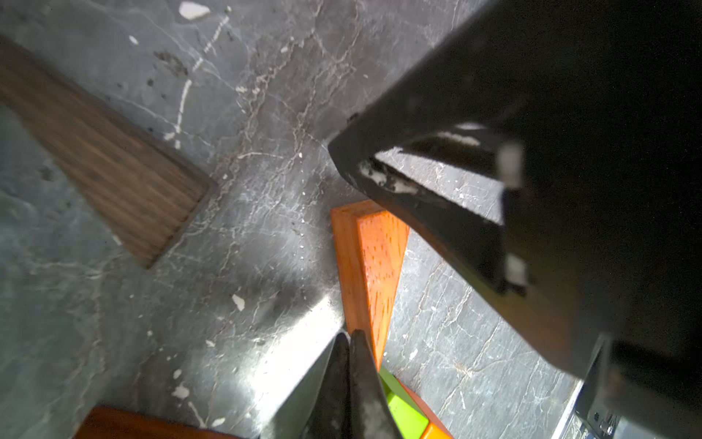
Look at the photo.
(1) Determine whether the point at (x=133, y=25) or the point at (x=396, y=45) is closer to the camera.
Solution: The point at (x=133, y=25)
